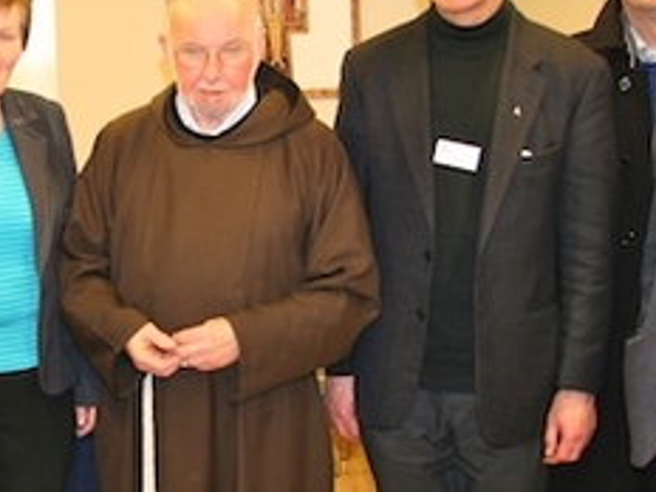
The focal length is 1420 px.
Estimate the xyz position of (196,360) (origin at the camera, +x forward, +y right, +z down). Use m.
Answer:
(2.47, -0.23, 0.20)

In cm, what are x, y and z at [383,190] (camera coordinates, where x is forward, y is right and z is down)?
(270, 10, -10)

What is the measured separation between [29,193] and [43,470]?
1.77ft

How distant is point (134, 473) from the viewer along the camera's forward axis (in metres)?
2.63

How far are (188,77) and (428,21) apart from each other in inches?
19.2

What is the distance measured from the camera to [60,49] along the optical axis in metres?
5.55

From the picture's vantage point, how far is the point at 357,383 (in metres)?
2.75

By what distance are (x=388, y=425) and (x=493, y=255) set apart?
38 centimetres

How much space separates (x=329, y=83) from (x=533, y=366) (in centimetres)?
301

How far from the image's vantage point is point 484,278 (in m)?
2.62

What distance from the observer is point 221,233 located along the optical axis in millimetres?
2536

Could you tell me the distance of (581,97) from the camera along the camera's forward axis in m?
2.65

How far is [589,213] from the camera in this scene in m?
2.65

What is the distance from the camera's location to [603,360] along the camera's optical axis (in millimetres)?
2733

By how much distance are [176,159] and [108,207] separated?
162 millimetres

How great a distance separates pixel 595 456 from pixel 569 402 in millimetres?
282

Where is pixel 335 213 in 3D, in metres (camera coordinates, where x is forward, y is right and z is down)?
(2.59, 0.01, -0.06)

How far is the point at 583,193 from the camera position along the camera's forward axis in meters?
2.65
